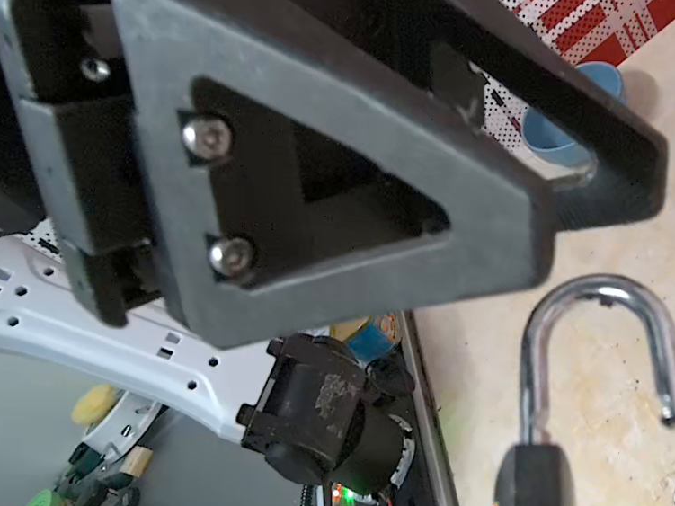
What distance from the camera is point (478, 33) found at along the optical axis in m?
0.119

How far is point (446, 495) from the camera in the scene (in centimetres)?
48.8

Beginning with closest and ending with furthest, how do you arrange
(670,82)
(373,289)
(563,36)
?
(373,289)
(670,82)
(563,36)

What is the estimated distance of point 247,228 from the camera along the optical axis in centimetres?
12.6

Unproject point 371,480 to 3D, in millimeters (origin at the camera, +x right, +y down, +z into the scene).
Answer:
(32, 169, 504)

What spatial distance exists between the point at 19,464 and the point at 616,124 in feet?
3.360

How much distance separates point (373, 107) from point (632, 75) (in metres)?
0.609

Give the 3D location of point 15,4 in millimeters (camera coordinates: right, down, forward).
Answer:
(-51, -40, 121)

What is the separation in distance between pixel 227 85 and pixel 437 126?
0.038 metres

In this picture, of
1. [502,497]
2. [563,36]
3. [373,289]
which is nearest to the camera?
[502,497]

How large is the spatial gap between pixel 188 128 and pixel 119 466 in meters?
0.812

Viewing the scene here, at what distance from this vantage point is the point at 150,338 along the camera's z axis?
0.460 m

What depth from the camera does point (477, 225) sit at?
0.088m

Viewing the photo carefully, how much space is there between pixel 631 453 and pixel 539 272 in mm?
369

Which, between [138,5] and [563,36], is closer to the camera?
[138,5]

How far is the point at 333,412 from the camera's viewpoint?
1.540ft

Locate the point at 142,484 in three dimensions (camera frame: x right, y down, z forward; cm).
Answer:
(-21.4, 25.7, 83.9)

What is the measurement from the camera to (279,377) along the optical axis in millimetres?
468

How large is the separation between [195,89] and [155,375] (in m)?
0.367

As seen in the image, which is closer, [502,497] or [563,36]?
[502,497]

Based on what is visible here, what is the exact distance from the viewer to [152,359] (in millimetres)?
456

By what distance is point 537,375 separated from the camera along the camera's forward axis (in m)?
0.097

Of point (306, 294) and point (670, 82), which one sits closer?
point (306, 294)
